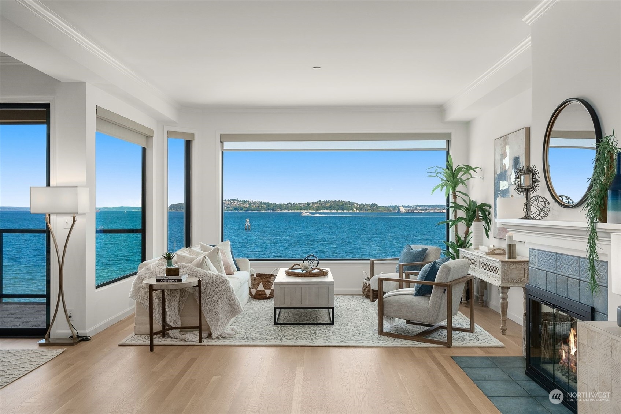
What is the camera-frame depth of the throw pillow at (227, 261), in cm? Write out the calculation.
Edges: (222, 248), (228, 274)
Physical span across the view ≈ 36.1 cm
Span in the image = √((228 - 222)² + (274 - 248)²) = 27 px
Focal length ≈ 420 px
Distance from the camera = focal length × physical span / span in the image = 420 × 36.1 / 27 = 561.6 cm
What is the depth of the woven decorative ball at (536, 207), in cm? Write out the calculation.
Edges: (523, 209), (550, 209)
Physical span across the view ≈ 20.5 cm
Span in the image = 550 - 523 = 27 px
Distance from the camera = focal length × physical span / span in the image = 420 × 20.5 / 27 = 318.9 cm
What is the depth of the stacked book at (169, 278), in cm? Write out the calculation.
Edges: (155, 280), (187, 277)
Physical span across the view ≈ 30.0 cm
Span in the image = √((187 - 155)² + (280 - 277)²) = 32 px
Distance from the camera = focal length × physical span / span in the image = 420 × 30.0 / 32 = 393.8 cm
